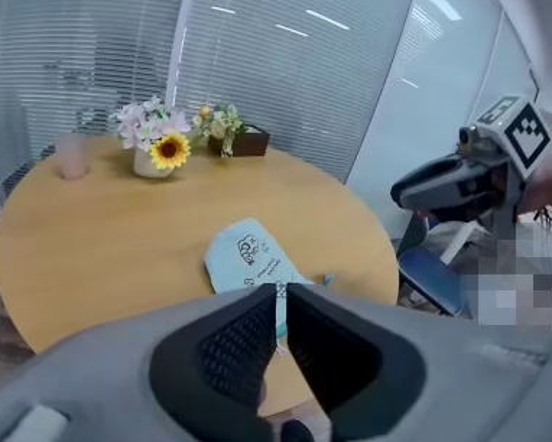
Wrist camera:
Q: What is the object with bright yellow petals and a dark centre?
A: It is a sunflower.
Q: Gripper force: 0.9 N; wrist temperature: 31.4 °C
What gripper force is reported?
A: 0.9 N
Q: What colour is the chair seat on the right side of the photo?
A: The chair seat is blue.
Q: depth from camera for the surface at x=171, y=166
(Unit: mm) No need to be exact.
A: 485
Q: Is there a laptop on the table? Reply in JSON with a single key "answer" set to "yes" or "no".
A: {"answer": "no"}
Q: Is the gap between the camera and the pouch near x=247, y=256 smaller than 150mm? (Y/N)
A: N
